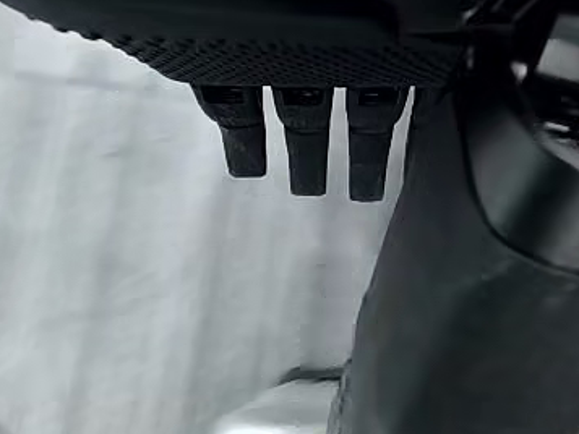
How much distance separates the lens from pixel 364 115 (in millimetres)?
120

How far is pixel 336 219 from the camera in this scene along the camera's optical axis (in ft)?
1.817

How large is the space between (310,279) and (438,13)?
0.498 meters

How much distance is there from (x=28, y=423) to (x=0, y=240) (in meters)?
0.196

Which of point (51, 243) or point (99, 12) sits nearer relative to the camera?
point (99, 12)

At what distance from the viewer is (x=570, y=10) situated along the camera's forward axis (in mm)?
55

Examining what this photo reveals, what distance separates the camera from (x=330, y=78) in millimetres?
81

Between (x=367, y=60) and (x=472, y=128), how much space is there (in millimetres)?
20

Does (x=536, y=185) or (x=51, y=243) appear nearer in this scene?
(x=536, y=185)

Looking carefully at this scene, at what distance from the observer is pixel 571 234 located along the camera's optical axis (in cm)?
5.7

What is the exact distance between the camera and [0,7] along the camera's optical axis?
0.614 m

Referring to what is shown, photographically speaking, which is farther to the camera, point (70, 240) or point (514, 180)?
point (70, 240)

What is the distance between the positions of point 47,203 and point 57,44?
0.190 meters

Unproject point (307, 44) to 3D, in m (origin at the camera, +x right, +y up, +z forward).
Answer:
(0.003, 0.025, 0.070)

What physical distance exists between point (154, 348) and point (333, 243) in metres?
0.220

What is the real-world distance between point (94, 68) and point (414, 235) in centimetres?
61.0

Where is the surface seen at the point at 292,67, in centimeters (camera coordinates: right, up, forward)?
(0.1, 2.4, 7.9)

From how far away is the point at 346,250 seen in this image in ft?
1.798

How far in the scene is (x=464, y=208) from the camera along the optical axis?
64mm

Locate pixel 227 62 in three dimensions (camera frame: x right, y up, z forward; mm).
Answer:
(-10, 25, 79)

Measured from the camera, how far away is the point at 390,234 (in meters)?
0.082
